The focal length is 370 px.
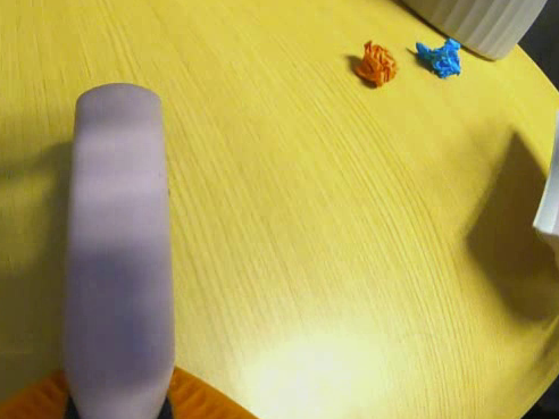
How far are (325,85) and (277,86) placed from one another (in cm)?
3.9

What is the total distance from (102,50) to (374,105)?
0.19 metres

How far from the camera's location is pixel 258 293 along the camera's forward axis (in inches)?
6.46

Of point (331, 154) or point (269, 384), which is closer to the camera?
point (269, 384)

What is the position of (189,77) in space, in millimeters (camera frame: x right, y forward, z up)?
(-50, 208, 93)

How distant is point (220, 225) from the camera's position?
0.564 feet

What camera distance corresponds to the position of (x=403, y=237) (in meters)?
0.21

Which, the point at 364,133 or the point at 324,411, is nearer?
the point at 324,411

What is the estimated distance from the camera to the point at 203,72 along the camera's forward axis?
0.704 ft

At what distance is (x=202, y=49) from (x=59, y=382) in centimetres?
23.5

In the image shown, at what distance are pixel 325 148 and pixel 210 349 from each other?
0.14m

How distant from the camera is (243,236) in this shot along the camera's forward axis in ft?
0.57

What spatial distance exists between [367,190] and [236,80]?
11.0cm

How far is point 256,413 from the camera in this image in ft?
0.46

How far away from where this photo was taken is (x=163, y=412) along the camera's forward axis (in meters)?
0.09

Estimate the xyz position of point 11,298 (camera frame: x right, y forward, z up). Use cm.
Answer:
(-11.2, 12.2, -4.7)

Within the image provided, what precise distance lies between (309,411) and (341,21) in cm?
33.7

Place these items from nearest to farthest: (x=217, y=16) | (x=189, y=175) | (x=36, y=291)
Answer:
1. (x=36, y=291)
2. (x=189, y=175)
3. (x=217, y=16)

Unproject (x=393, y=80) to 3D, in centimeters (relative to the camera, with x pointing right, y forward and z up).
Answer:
(10.5, 27.7, 11.3)

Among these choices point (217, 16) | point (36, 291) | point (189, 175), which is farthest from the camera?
point (217, 16)

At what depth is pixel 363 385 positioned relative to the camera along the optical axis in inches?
6.45

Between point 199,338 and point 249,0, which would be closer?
point 199,338

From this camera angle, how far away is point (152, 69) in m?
0.20
